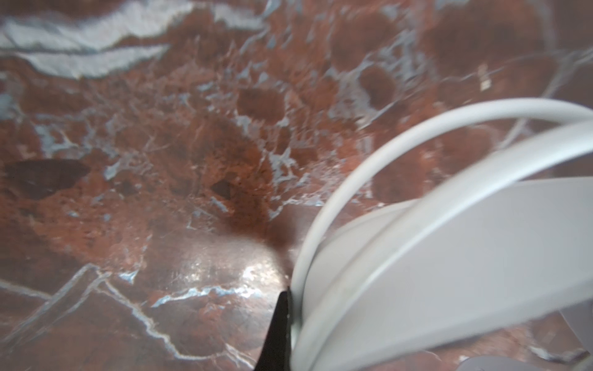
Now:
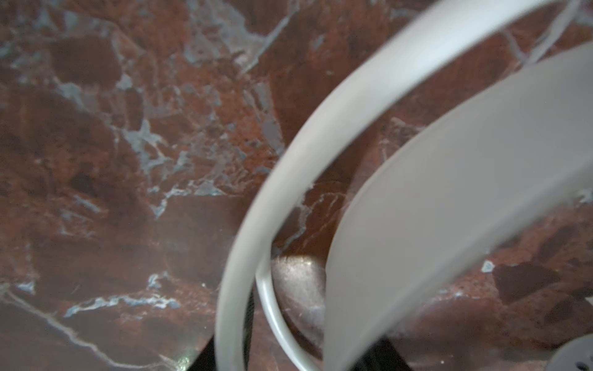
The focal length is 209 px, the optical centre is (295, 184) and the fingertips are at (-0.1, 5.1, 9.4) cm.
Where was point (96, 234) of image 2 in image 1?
[215, 230]
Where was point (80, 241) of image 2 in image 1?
[198, 235]
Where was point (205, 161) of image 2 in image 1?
[319, 181]
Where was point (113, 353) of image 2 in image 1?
[183, 344]
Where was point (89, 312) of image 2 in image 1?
[178, 301]
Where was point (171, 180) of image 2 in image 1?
[291, 192]
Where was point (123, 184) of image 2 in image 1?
[254, 192]
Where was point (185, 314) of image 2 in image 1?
[263, 303]
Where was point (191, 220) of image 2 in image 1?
[295, 223]
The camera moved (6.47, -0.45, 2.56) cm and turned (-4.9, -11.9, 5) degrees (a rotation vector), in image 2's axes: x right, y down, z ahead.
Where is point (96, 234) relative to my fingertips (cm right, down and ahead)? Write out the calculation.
In image 1: (215, 230)
Lens distortion: small
Corrected for the turn = (215, 230) rotated by (4.9, 11.9, -5) degrees = (266, 214)
Shift in x = 266 - 96 = 170 px
Pixels from centre = 266 - 295 = -29 px
Depth = (focal length * move right - pixels from centre * move ahead) / shift = (209 * 6.47 - (-29) * 2.56) / 170 = (1352.23 - (-74.24)) / 170 = 1426.47 / 170 = 8.4 cm
Right of the camera = (x - centre x) * depth / focal length = (96 - 295) * 8.4 / 209 = -8.0 cm
Down from the camera = (y - centre y) * depth / focal length = (234 - 184) * 8.4 / 209 = 2.0 cm
Offset = (right, down, depth) - fingertips = (-8.0, 2.0, 8.4) - (-0.1, 5.1, 9.4) = (-7.9, -3.1, -1.0) cm
Would the fingertips close on that exact spot? no
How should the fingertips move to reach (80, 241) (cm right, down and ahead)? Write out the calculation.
In image 1: (198, 235)
Lens distortion: small
Corrected for the turn = (198, 235) rotated by (4.9, 11.9, -5) degrees = (251, 219)
Shift in x = 251 - 80 = 171 px
Pixels from centre = 251 - 295 = -44 px
Depth = (focal length * move right - pixels from centre * move ahead) / shift = (209 * 6.47 - (-44) * 2.56) / 171 = (1352.23 - (-112.64)) / 171 = 1464.87 / 171 = 8.6 cm
Right of the camera: about -9.0 cm
Down from the camera: about 2.2 cm
Offset = (right, down, depth) - fingertips = (-9.0, 2.2, 8.6) - (-0.1, 5.1, 9.4) = (-8.9, -2.9, -0.8) cm
Would the fingertips close on that exact spot? no
